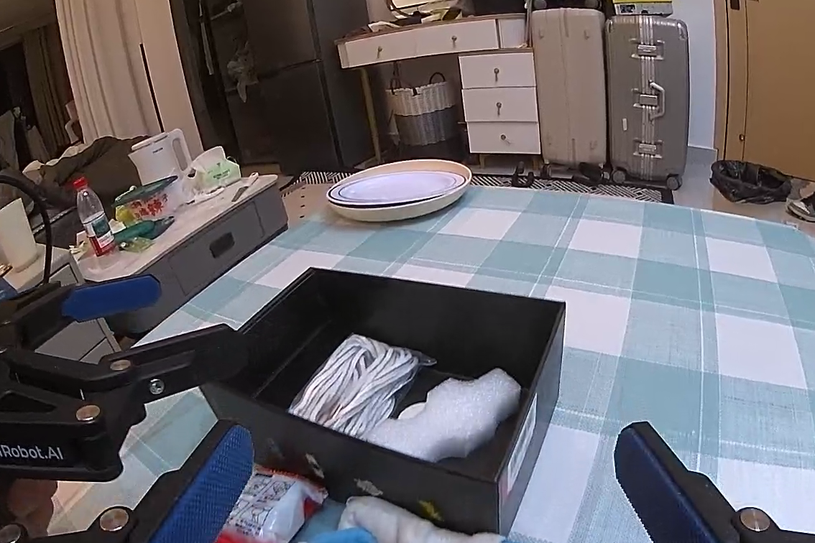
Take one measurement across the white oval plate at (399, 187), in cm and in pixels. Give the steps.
True span ≈ 18.3 cm
Edge pixels: (329, 198), (464, 178)
Span in pixels = √((464 - 329)² + (198 - 178)²) = 136 px
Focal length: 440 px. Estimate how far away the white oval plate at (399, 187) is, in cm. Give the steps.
Distance = focal length · true span / span in pixels = 440 · 18.3 / 136 = 59.2 cm
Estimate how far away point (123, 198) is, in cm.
104.3
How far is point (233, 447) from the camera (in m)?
0.099
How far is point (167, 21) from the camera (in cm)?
224.0
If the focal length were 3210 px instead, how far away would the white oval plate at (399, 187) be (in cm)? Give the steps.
Distance = focal length · true span / span in pixels = 3210 · 18.3 / 136 = 431.9 cm
